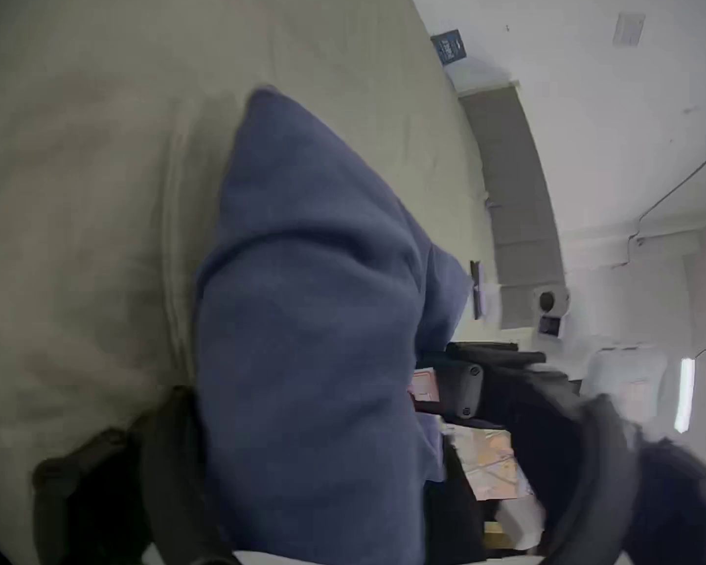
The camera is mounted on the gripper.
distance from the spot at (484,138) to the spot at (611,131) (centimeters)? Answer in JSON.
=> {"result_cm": 128.3}
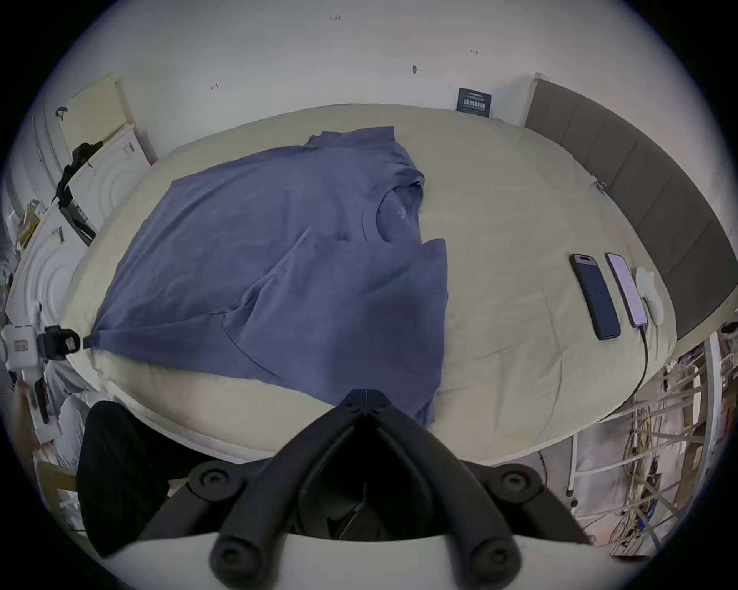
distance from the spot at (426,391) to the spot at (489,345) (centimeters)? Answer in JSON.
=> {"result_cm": 8.7}
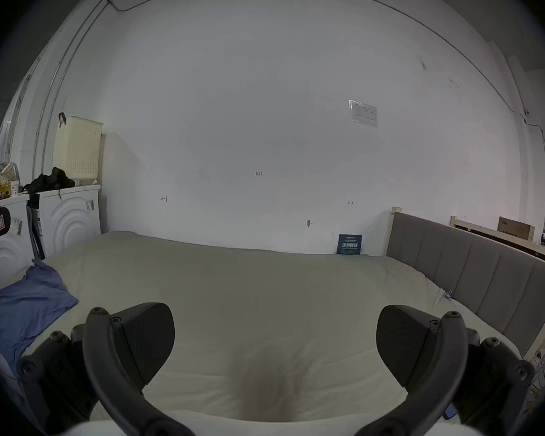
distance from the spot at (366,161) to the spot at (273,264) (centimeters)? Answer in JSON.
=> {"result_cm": 86.4}
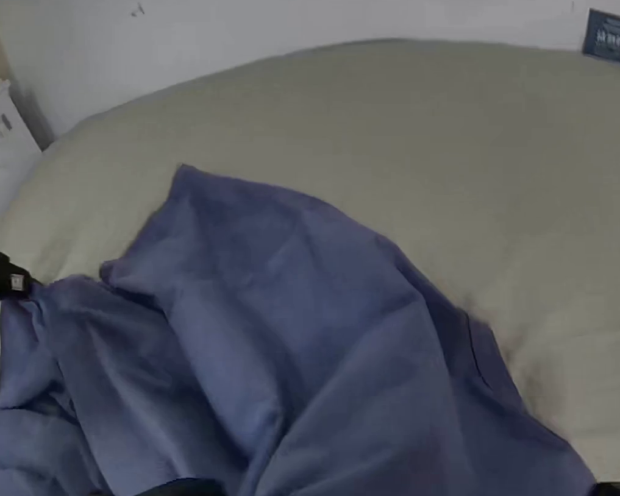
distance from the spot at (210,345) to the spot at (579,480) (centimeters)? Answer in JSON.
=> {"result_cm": 27.1}
